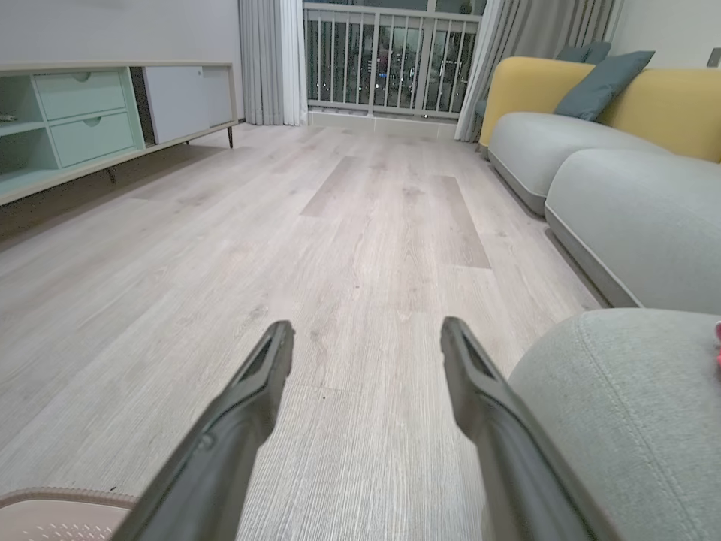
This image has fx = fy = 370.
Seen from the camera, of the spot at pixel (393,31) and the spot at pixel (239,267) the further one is the spot at pixel (393,31).
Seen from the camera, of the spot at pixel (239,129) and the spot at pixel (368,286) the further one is the spot at pixel (239,129).
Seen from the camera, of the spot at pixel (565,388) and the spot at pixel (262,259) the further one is the spot at pixel (262,259).
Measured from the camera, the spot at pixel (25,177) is 119 centimeters away.
